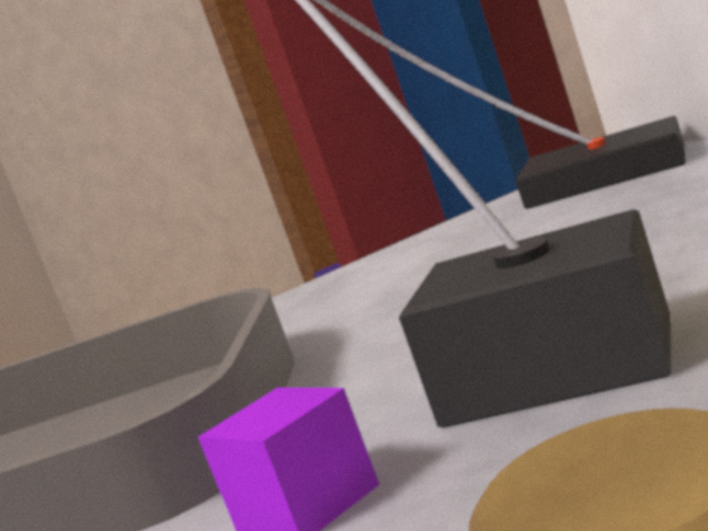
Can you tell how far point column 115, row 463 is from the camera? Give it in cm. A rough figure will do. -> 47
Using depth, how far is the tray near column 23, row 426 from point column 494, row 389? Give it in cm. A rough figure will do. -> 38
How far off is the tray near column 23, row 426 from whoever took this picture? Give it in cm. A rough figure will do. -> 71
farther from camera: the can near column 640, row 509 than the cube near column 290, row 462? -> no
